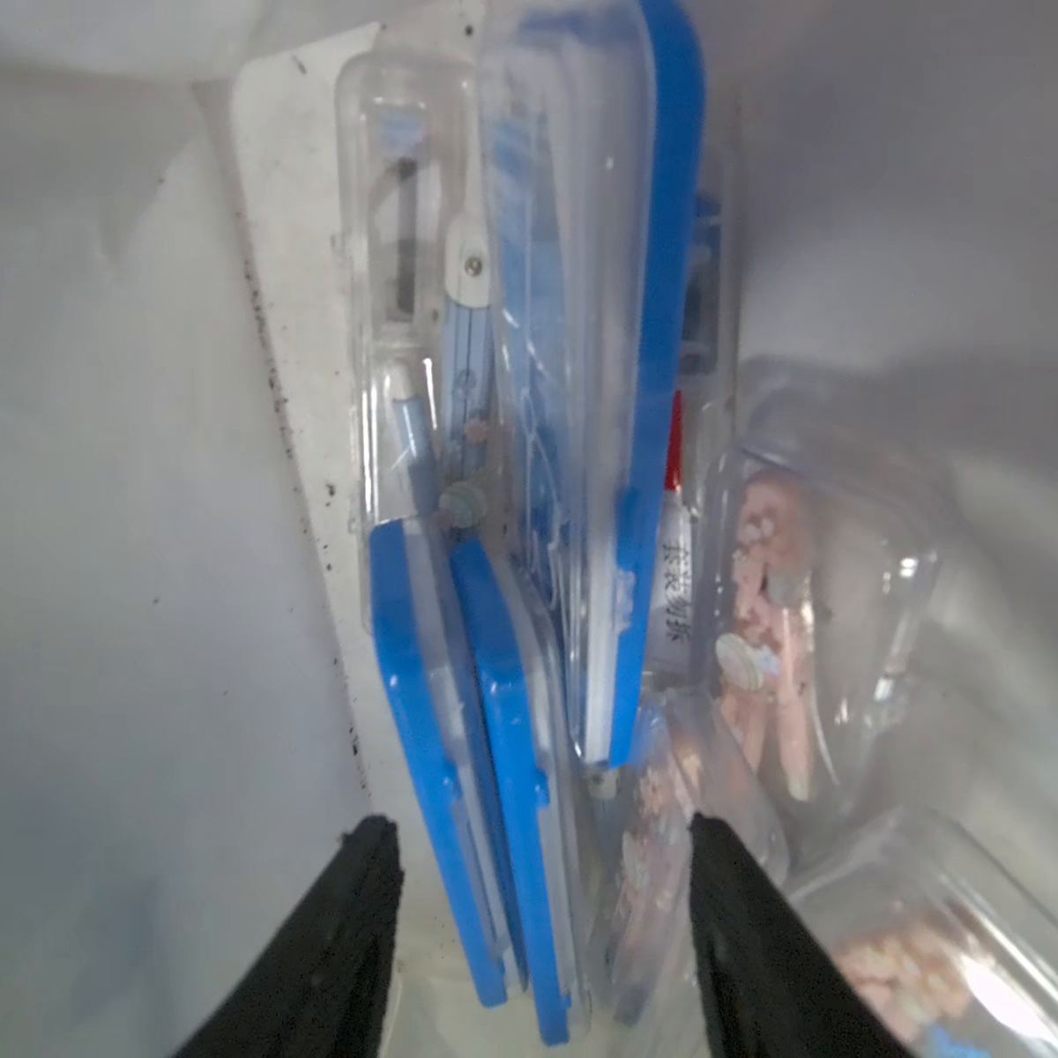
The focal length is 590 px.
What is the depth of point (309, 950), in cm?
6.7
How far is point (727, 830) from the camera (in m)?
0.09
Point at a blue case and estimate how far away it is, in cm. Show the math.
Pixel: (418, 633)
Endpoints: (410, 771), (490, 752)
Apparent size = sqrt((490 - 410)^2 + (771 - 752)^2) = 82 px
Real size: about 1.9 cm
Depth = focal length * real size / apparent size = 590 * 1.9 / 82 = 13.7 cm
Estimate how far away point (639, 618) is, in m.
0.13
